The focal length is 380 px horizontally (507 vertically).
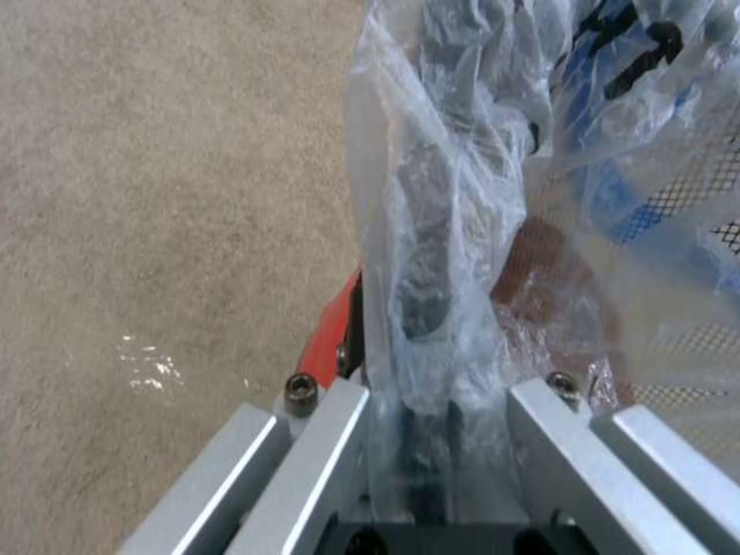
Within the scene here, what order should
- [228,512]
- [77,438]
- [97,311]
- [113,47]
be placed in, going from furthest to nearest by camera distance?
[113,47] → [97,311] → [77,438] → [228,512]

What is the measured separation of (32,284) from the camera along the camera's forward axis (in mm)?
340

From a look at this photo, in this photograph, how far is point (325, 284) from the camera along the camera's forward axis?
0.461 metres

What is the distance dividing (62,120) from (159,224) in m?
0.136

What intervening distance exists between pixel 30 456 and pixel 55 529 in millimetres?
49

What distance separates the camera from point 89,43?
0.457 meters

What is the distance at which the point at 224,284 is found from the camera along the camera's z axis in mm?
413

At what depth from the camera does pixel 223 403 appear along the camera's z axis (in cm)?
36.9

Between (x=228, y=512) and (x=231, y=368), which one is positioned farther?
(x=231, y=368)

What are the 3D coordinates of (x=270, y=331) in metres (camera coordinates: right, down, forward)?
(-0.109, 0.046, 0.413)

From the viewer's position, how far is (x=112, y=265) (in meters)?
0.374

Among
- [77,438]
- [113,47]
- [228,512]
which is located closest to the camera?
[228,512]

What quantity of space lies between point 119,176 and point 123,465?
0.230 meters

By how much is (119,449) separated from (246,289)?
162mm

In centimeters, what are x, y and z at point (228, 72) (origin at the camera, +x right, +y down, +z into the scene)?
(-20.0, -21.6, 53.2)

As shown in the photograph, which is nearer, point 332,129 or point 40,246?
point 40,246

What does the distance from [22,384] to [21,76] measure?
265 millimetres

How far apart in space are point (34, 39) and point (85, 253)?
0.224 metres

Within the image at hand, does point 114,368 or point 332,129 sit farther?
point 332,129

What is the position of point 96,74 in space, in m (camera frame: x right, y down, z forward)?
(-0.325, -0.179, 0.445)

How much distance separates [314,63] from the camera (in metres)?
0.608

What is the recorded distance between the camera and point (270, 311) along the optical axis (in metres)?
0.422

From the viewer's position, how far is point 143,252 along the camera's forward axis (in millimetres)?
391
